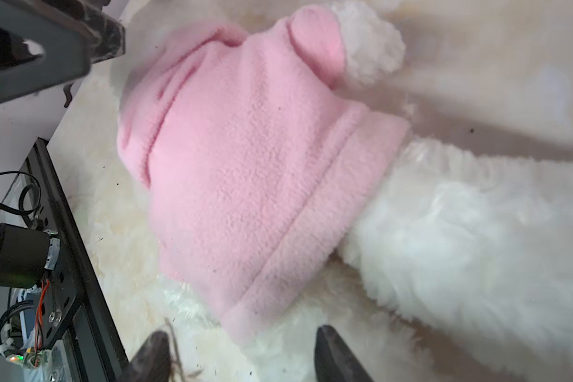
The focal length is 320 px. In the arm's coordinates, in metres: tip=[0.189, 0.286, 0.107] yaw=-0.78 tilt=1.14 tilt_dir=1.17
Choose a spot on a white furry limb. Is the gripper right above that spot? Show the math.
White furry limb: pixel (547, 258)
Where the gripper would land: (299, 348)
Offset right in the picture ≈ 0.079 m
Offset up in the picture ≈ 0.017 m
Picture right, in the arm's axes = (cos(yaw), sin(yaw)) = (cos(-0.78), sin(-0.78)) = (0.711, -0.703)
Picture up, in the arm's axes = (-sin(yaw), cos(yaw)) = (0.703, 0.711)
Move = offset right × picture right + offset up × picture up = 0.079 × (0.711, -0.703) + 0.017 × (0.703, 0.711) = (0.068, -0.043) m
Target = tip + move = (0.189, 0.286) + (0.068, -0.043) = (0.257, 0.243) m
Length of the move = √(0.068² + (-0.043)²) = 0.080 m
Lined up (within 0.02 m)? 0.080 ≥ 0.02, so no
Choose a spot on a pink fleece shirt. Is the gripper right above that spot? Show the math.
Pink fleece shirt: pixel (260, 160)
Where the gripper would land: (299, 348)
Offset right in the picture ≈ 0.010 m, after correcting for the viewing angle (in raw pixels, the point is left of the landing spot)
Offset up in the picture ≈ 0.058 m
Picture right, in the arm's axes = (cos(yaw), sin(yaw)) = (cos(-0.78), sin(-0.78)) = (0.711, -0.703)
Picture up, in the arm's axes = (-sin(yaw), cos(yaw)) = (0.703, 0.711)
Move = offset right × picture right + offset up × picture up = 0.010 × (0.711, -0.703) + 0.058 × (0.703, 0.711) = (0.048, 0.034) m
Target = tip + move = (0.189, 0.286) + (0.048, 0.034) = (0.237, 0.320) m
Length of the move = √(0.048² + 0.034²) = 0.059 m
Lined up (within 0.02 m)? 0.059 ≥ 0.02, so no
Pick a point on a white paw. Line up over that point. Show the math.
White paw: pixel (374, 44)
Where the gripper would land: (299, 348)
Offset right in the picture ≈ 0.055 m
Offset up in the picture ≈ 0.112 m
Picture right, in the arm's axes = (cos(yaw), sin(yaw)) = (cos(-0.78), sin(-0.78)) = (0.711, -0.703)
Picture up, in the arm's axes = (-sin(yaw), cos(yaw)) = (0.703, 0.711)
Move = offset right × picture right + offset up × picture up = 0.055 × (0.711, -0.703) + 0.112 × (0.703, 0.711) = (0.118, 0.041) m
Target = tip + move = (0.189, 0.286) + (0.118, 0.041) = (0.307, 0.327) m
Length of the move = √(0.118² + 0.041²) = 0.125 m
Already lined up (within 0.02 m)? 0.125 ≥ 0.02, so no
